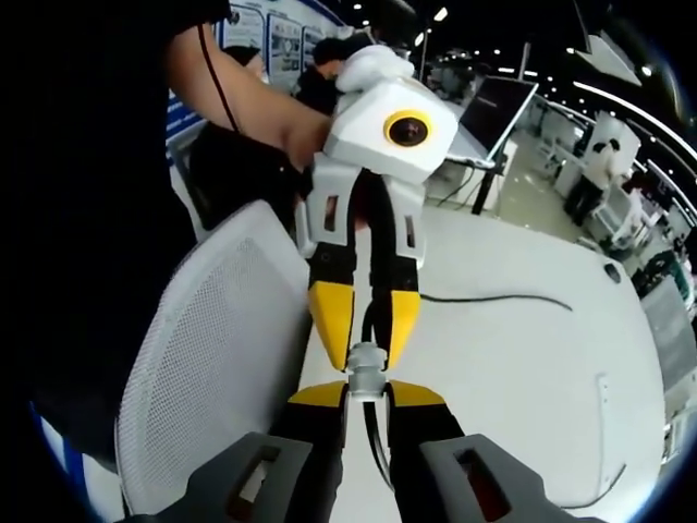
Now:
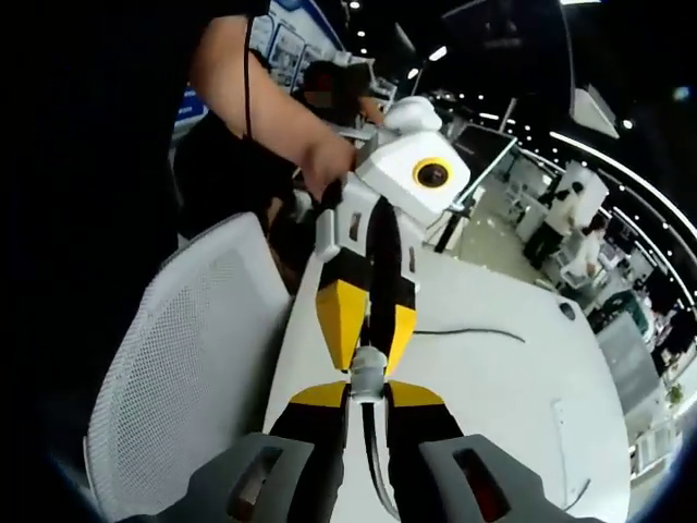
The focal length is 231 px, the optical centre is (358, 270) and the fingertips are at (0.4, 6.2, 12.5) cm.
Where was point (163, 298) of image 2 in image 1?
[181, 299]
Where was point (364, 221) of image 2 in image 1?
[342, 204]
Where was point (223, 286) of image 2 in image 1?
[243, 277]
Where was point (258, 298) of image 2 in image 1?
[282, 282]
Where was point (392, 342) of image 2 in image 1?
[391, 335]
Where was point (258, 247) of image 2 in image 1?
[274, 232]
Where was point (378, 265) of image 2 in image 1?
[377, 241]
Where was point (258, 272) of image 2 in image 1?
[279, 257]
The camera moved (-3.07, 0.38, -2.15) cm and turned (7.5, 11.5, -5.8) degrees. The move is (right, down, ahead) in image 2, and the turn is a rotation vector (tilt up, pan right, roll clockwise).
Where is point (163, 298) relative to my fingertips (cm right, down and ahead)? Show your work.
In image 1: (181, 299)
Lens distortion: significant, but it mostly cancels in the depth
Without the rotation = (181, 299) rotated by (-7.5, -11.5, 5.8) degrees = (82, 315)
Disparity in x = 82 - 163 = -81 px
Pixels from centre = 82 - 358 = -276 px
Depth = (focal length * move right - pixels from centre * move ahead) / disparity = (231 * (-3.07) - (-276) * (-2.15)) / (-81) = (-709.17 - 593.4) / (-81) = -1302.57 / (-81) = 16.1 cm
Right of the camera: about -18.5 cm
Down from the camera: about 2.6 cm
From the fingertips = (right, down, depth) - fingertips = (-18.5, 2.6, 16.1) - (0.4, 6.2, 12.5) = (-18.9, -3.6, 3.6) cm
Is that point where the fingertips would close? no
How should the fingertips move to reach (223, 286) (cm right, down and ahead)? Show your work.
In image 1: (243, 277)
Lens distortion: too large to triangulate
Estimated depth: about 25.5 cm
Right of the camera: about -16.9 cm
Down from the camera: about 1.9 cm
From the fingertips = (right, down, depth) - fingertips = (-16.9, 1.9, 25.5) - (0.4, 6.2, 12.5) = (-17.3, -4.3, 13.0) cm
Is that point where the fingertips would close? no
